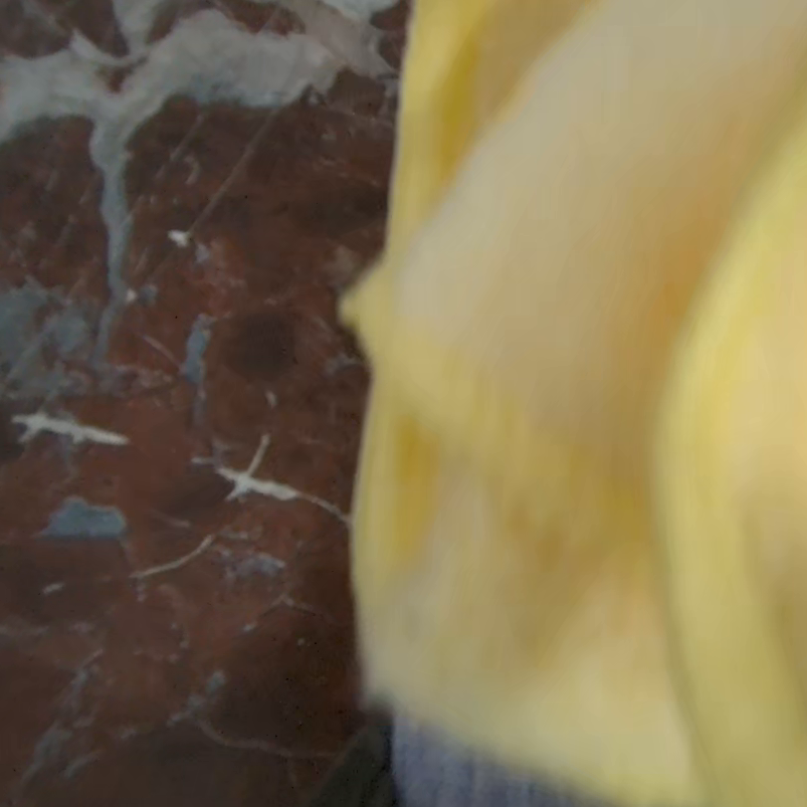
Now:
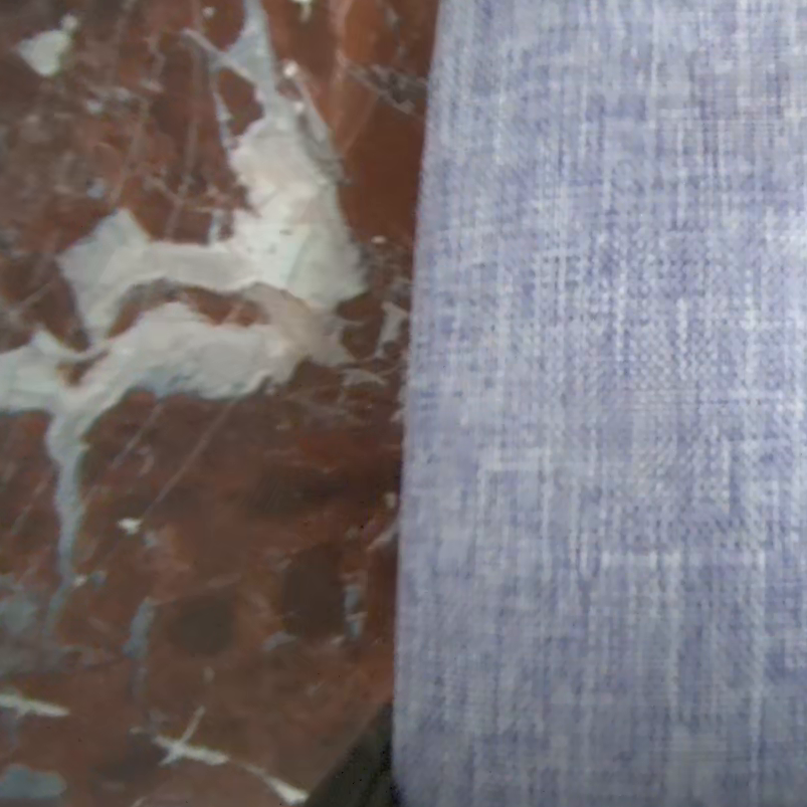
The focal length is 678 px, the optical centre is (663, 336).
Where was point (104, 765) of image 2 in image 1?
[167, 499]
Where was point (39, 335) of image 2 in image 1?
[77, 40]
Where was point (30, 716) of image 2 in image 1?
[86, 443]
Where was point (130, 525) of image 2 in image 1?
[179, 237]
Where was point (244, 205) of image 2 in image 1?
out of view
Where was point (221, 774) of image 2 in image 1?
[292, 511]
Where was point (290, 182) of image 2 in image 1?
out of view
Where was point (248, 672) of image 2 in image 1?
[312, 397]
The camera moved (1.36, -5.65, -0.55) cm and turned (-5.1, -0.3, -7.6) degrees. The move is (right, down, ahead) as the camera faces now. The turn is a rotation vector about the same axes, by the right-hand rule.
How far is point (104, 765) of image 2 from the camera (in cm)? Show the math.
Same point in image 1: (167, 499)
Lens distortion: small, but non-square pixels can throw off triangulation
Depth: about 10.1 cm
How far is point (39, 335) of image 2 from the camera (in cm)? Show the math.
Same point in image 1: (77, 40)
Lens distortion: small, but non-square pixels can throw off triangulation
Depth: about 9.5 cm
